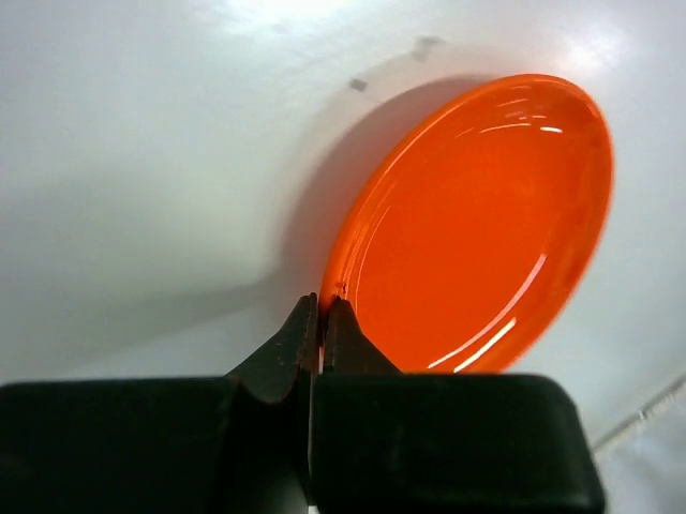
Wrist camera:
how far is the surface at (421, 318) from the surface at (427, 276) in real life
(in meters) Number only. 0.019
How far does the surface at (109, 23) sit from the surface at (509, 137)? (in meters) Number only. 0.128
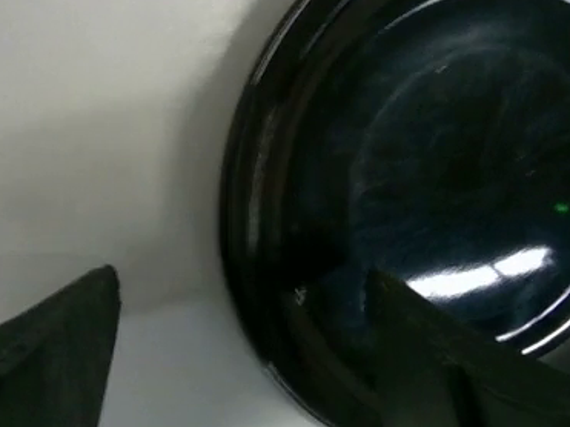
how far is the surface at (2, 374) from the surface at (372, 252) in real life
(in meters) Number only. 0.091
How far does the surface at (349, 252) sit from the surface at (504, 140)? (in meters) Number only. 0.048
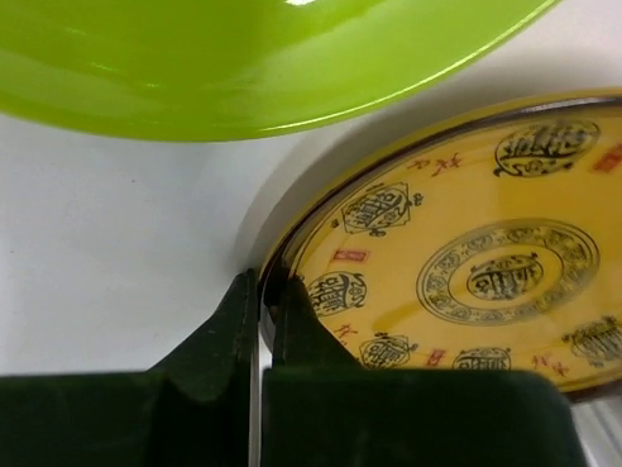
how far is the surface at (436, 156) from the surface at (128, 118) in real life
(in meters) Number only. 0.070
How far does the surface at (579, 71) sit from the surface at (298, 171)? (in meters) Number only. 0.070
